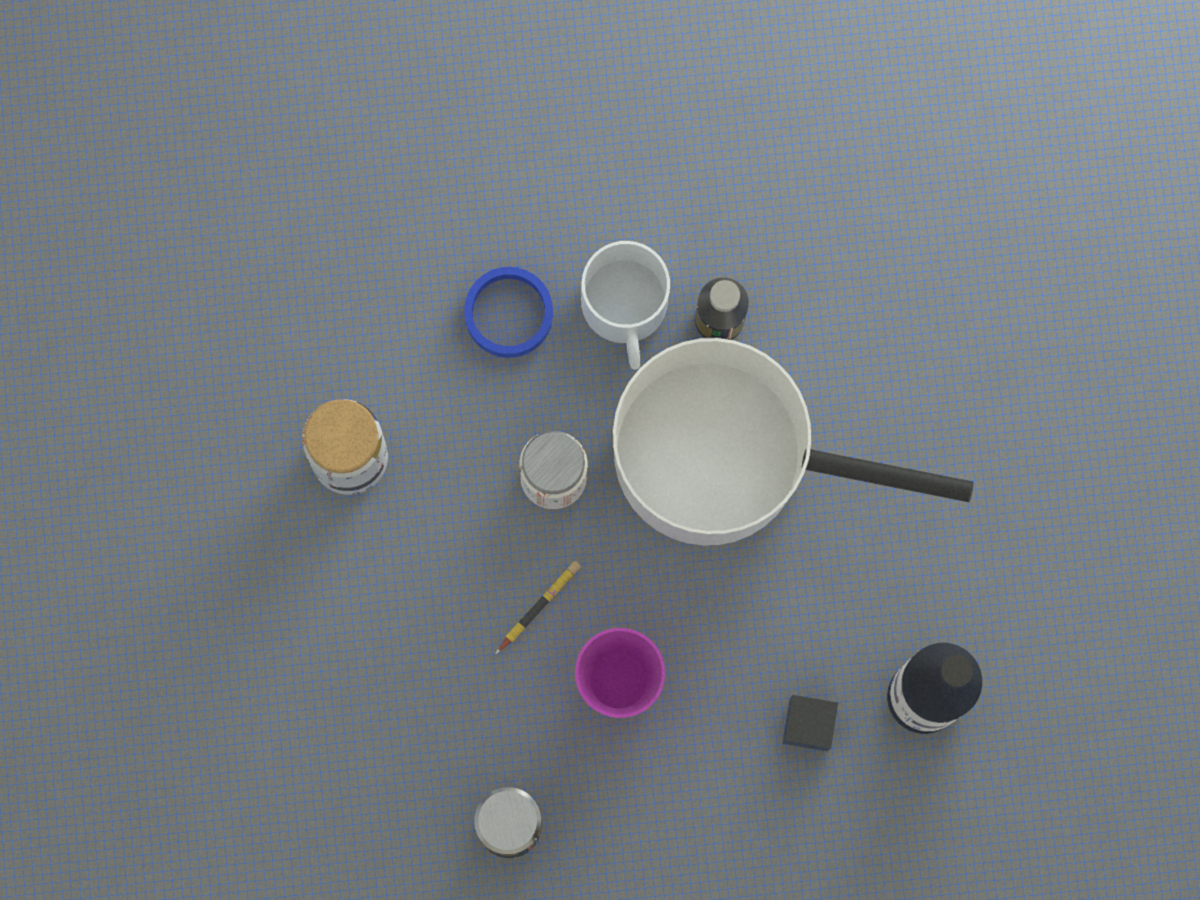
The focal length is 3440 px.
In reality, the roll of tape is 0.09 m wide.
In reality, the jar located at (553, 469) is 0.07 m wide.
The bottle located at (934, 688) lies at roughly 3.31 m from the camera.
